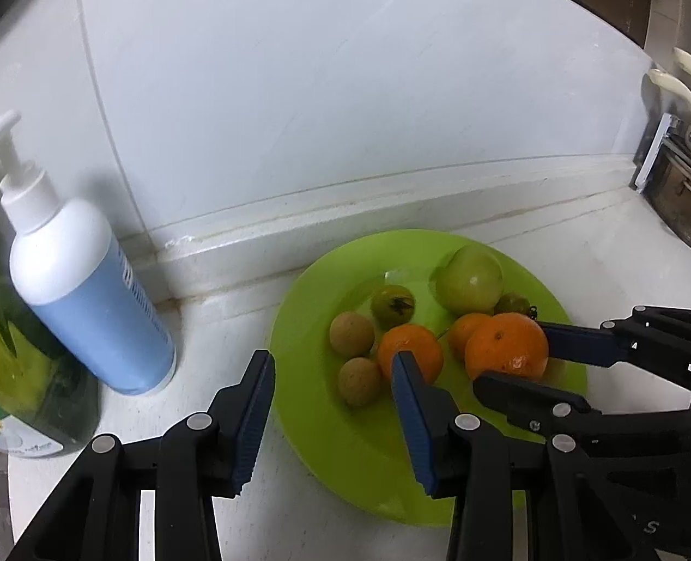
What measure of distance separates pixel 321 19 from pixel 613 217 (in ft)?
1.48

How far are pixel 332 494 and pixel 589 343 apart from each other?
0.15m

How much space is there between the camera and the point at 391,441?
0.571 feet

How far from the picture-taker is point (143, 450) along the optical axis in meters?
0.07

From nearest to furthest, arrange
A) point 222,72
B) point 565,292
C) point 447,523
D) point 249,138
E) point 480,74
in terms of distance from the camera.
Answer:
point 447,523 → point 222,72 → point 249,138 → point 480,74 → point 565,292

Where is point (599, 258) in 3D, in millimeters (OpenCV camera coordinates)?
(287, -22, 297)

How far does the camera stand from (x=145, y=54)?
125 millimetres

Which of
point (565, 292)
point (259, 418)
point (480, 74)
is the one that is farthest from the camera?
point (565, 292)

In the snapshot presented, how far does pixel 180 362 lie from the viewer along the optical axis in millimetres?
209

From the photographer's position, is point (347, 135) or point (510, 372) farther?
point (347, 135)

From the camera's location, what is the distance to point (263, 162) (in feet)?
0.68

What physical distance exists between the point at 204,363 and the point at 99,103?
0.18 m

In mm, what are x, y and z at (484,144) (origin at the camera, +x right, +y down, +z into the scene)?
(128, -123, 269)

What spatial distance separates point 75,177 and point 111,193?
1.13 inches

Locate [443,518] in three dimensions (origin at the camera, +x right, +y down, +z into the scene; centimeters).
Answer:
(5.1, 12.1, 13.4)

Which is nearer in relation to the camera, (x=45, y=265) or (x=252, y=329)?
(x=45, y=265)

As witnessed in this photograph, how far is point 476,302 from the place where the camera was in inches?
8.24

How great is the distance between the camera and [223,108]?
0.17 m

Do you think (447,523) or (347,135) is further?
(347,135)

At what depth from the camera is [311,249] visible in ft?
0.86

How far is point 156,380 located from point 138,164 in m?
0.14

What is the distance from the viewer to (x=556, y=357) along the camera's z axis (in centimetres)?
14.6

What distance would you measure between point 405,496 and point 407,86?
254 millimetres
